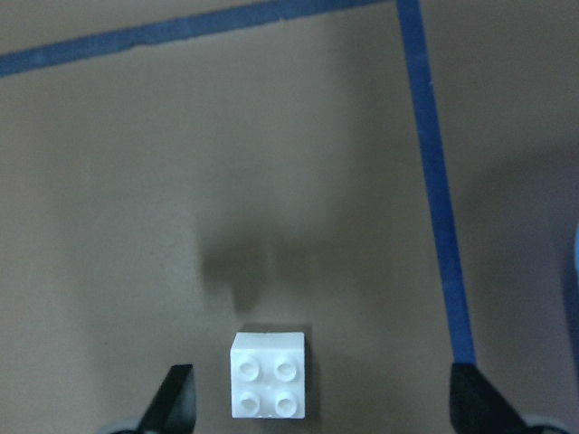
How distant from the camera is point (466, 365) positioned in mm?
140

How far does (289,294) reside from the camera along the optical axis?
0.189 m

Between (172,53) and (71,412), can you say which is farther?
(71,412)

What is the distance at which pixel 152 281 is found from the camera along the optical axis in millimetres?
190

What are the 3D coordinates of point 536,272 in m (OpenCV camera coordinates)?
(0.107, 0.025, 0.183)

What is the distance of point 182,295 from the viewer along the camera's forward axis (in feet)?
0.624

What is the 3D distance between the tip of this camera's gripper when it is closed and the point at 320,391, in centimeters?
4.1

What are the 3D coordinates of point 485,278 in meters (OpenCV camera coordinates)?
(0.085, 0.028, 0.185)

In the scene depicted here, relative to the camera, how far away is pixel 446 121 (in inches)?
6.99

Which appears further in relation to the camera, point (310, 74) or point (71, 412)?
point (71, 412)

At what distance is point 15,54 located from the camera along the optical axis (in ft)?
0.585

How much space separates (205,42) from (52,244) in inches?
4.45

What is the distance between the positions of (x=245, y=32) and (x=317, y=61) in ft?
0.107

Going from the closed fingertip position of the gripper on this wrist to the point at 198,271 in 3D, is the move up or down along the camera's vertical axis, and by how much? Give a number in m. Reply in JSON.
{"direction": "up", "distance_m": 0.033}

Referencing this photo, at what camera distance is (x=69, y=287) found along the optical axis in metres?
0.191

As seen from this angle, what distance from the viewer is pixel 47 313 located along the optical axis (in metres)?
0.193

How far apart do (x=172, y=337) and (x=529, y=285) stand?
0.162 m

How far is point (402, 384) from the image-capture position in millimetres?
193

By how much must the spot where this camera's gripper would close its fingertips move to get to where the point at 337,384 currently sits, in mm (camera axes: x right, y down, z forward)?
(9, 20, 33)

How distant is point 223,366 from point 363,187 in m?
0.104

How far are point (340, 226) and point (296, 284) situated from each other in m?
0.033

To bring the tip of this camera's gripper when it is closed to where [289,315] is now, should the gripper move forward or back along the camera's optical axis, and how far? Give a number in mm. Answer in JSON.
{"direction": "forward", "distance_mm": 30}

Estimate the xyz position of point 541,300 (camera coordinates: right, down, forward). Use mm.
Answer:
(110, 37, 185)

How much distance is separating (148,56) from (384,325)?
15.6 centimetres
